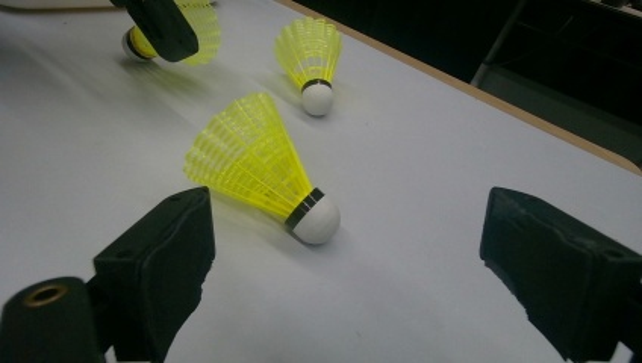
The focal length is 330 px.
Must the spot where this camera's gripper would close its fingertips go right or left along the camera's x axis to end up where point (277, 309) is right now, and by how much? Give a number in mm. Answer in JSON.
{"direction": "left", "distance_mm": 28}

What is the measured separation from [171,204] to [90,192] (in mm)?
123

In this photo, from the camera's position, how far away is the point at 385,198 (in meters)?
0.221

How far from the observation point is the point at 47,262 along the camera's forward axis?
142 millimetres

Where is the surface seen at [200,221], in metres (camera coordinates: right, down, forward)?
(-0.030, 0.010, 0.083)

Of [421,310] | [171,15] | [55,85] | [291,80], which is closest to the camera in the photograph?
[421,310]

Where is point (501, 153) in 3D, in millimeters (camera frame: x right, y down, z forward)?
(170, -27, 305)

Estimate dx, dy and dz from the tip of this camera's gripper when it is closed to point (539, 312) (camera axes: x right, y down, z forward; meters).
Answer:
(0.041, 0.021, -0.038)

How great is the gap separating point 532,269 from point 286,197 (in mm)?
114

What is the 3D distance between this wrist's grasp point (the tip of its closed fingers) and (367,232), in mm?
88

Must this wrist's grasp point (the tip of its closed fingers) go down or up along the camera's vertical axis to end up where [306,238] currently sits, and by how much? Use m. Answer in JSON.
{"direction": "down", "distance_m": 0.021}

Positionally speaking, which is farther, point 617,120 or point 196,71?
point 617,120

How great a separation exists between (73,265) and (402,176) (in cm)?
20.2

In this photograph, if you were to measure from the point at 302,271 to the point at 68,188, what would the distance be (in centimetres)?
13.0

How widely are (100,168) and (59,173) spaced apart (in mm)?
19

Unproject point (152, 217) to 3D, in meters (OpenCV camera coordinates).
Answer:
(-0.039, 0.008, 0.076)

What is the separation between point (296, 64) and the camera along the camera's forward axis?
0.280m

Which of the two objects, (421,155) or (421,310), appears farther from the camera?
(421,155)

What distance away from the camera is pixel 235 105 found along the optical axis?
0.534ft

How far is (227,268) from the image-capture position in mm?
159

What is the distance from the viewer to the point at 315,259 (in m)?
0.174

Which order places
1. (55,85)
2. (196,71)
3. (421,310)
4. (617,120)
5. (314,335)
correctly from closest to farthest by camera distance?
1. (314,335)
2. (421,310)
3. (55,85)
4. (196,71)
5. (617,120)

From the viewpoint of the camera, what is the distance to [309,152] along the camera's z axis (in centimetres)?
24.2

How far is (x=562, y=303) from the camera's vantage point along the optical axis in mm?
68

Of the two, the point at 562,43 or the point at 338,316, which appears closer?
the point at 338,316

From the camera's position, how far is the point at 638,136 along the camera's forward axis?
1308 millimetres
